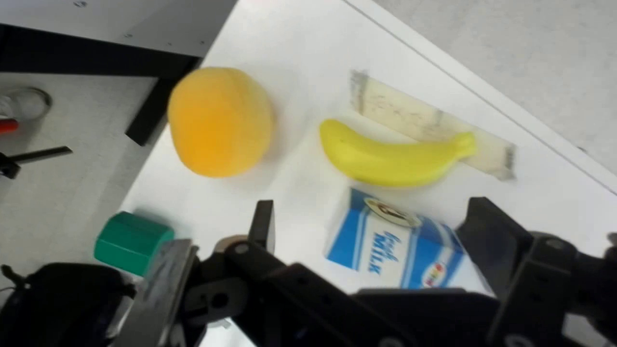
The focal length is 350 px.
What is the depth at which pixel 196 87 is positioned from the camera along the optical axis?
0.643 ft

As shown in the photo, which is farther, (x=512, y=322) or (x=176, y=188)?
(x=176, y=188)

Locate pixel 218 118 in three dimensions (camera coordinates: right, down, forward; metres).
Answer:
(-0.050, -0.031, 0.196)

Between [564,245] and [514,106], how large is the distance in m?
0.143

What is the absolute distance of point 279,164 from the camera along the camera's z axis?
26.0 centimetres

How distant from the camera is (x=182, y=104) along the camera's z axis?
196 mm

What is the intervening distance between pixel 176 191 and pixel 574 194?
0.285m

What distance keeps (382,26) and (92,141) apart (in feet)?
3.947

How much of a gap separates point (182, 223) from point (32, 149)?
1.252 m

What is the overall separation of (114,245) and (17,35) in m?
0.445

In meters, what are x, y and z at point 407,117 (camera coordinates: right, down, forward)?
(0.067, -0.039, 0.241)

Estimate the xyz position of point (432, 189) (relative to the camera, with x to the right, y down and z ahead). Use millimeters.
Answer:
(88, 10, 251)

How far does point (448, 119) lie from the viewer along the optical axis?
0.237m

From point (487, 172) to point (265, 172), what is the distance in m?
0.156

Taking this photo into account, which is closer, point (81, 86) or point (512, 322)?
point (512, 322)

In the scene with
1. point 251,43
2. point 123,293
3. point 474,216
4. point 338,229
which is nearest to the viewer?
point 474,216

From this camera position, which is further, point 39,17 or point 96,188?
point 96,188

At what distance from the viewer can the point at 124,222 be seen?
254mm

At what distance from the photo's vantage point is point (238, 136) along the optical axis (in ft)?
0.662

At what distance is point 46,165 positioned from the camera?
3.963 ft

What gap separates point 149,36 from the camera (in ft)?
1.462

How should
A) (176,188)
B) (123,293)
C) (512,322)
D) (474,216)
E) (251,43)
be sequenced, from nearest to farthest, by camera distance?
1. (512,322)
2. (474,216)
3. (251,43)
4. (176,188)
5. (123,293)

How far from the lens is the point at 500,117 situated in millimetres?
234
